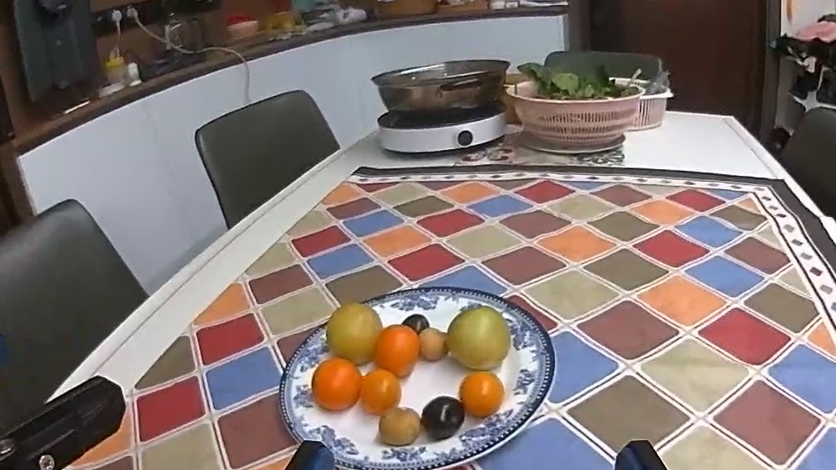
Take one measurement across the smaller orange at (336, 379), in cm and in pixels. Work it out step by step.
Actual size ≈ 3.9 cm
Endpoints: (336, 357), (336, 410)
Size in pixels = 410 - 357 = 53 px
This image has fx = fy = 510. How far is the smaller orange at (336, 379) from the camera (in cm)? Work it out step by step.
Distance = focal length * actual size / size in pixels = 510 * 3.9 / 53 = 37.5 cm
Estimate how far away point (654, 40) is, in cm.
206.9
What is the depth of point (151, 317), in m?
0.529
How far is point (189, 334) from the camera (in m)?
0.487
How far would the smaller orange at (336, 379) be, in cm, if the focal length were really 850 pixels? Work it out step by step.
Distance = focal length * actual size / size in pixels = 850 * 3.9 / 53 = 62.5 cm
